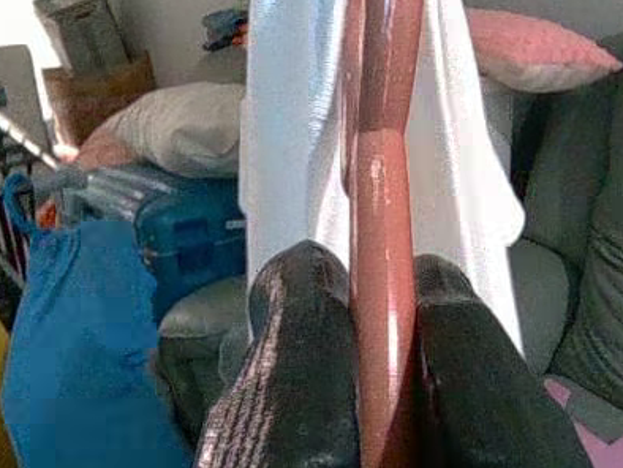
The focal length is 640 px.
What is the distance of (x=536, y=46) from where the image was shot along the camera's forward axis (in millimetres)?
868

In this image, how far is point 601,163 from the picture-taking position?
963 mm

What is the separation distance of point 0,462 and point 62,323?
0.562 ft

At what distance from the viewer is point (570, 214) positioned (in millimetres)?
993

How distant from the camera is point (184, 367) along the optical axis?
972mm

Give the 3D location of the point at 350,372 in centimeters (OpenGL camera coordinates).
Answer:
(0.4, -1.4, -6.6)

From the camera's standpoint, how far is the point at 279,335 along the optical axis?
0.226 ft

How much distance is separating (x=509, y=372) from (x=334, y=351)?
0.059 ft

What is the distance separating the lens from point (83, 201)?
124.4 centimetres

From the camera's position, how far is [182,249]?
104.0 cm

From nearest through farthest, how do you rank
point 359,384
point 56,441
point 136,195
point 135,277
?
point 359,384 → point 56,441 → point 135,277 → point 136,195

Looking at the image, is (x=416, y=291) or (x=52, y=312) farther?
(x=52, y=312)

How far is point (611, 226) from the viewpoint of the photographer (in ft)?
2.954

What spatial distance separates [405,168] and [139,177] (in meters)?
1.165

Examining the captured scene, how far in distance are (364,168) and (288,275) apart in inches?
0.68

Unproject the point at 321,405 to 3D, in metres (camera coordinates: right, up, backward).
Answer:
(0.001, -0.016, -0.060)

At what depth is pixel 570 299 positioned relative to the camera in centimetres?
94.8

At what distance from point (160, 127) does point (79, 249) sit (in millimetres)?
467

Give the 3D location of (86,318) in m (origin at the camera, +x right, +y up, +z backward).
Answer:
(-0.258, -0.097, -0.730)

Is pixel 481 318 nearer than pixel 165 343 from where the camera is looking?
Yes

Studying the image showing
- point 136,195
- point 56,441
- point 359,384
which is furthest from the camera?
point 136,195

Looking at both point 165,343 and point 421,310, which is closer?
point 421,310
